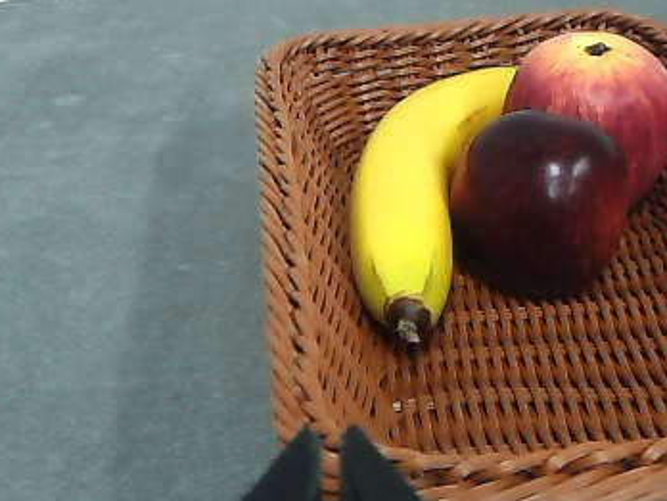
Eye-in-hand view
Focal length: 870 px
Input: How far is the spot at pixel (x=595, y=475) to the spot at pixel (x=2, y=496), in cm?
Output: 18.0
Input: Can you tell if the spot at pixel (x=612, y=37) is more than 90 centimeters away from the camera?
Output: nope
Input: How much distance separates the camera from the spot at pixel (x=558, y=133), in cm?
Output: 30.3
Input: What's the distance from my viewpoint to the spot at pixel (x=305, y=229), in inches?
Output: 10.9
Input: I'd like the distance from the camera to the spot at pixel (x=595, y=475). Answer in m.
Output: 0.190
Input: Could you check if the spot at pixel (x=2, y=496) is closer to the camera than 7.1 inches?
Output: nope
